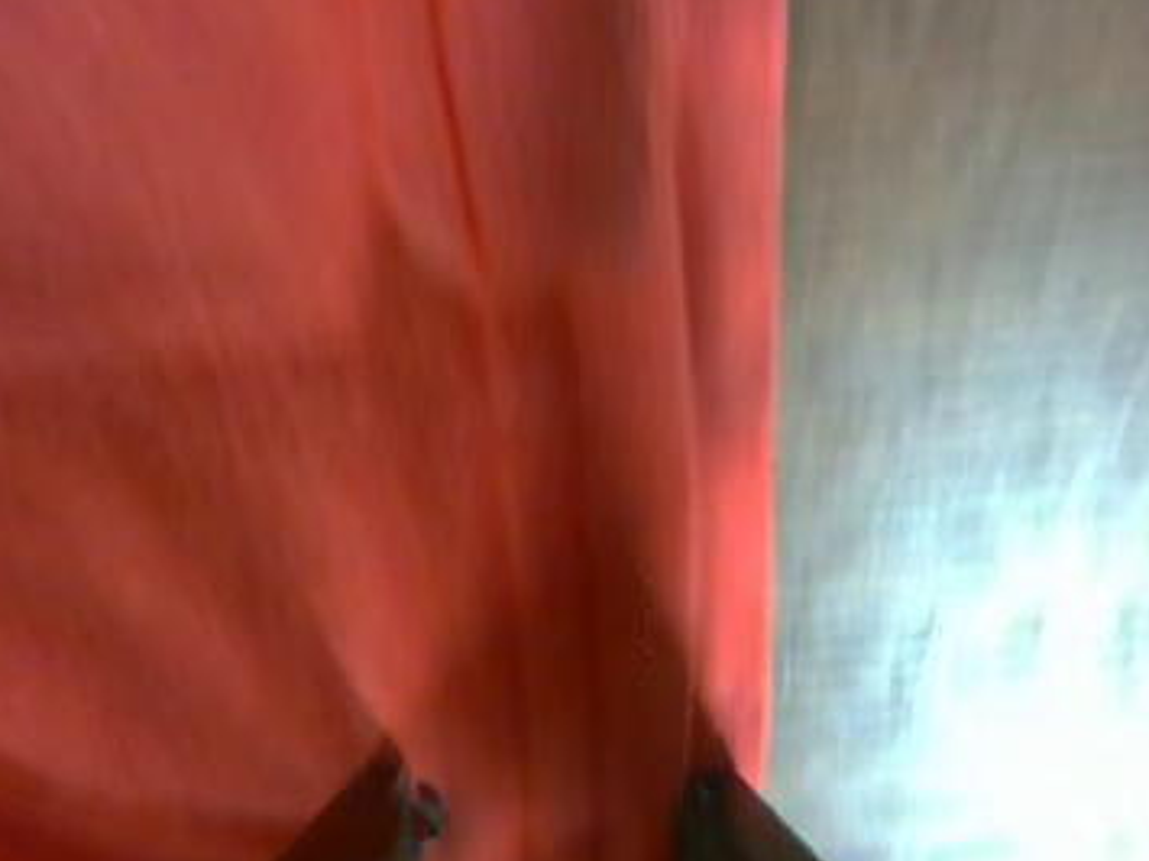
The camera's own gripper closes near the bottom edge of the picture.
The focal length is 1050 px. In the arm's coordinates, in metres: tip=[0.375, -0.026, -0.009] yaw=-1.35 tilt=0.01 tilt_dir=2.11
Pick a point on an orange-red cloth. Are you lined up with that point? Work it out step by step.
Orange-red cloth: at (147, 212)
Spot straight below the gripper: (541, 823)
Gap right in the picture ≈ -0.029 m
Gap up in the picture ≈ 0.055 m
Picture right, in the arm's axes = (cos(yaw), sin(yaw)) = (cos(-1.35), sin(-1.35)) = (0.219, -0.976)
Picture up, in the arm's axes = (-sin(yaw), cos(yaw)) = (0.976, 0.219)
Move = gap right × picture right + gap up × picture up = -0.029 × (0.219, -0.976) + 0.055 × (0.976, 0.219) = (0.047, 0.040) m
Target = tip + move = (0.375, -0.026) + (0.047, 0.040) = (0.422, 0.014) m
Length of the move = √(0.047² + 0.040²) = 0.062 m
Lined up (within 0.02 m)? 0.062 ≥ 0.02, so no
